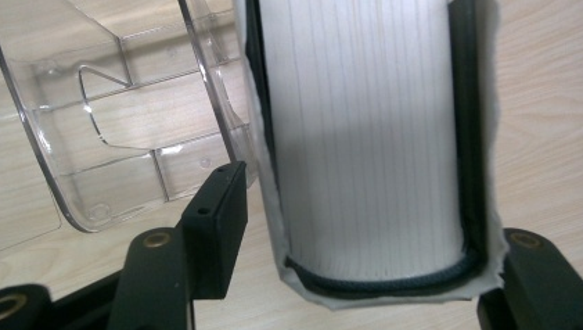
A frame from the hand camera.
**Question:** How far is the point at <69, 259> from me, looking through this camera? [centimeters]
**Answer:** Around 25.8cm.

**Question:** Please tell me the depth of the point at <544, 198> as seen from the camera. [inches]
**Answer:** Around 11.2in.

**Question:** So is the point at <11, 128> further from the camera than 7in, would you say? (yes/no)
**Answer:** Yes.

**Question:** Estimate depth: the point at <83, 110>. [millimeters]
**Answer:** Around 250mm.

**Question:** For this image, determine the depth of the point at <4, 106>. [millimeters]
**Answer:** Around 245mm.

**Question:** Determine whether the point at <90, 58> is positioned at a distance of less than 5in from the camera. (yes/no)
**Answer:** No.

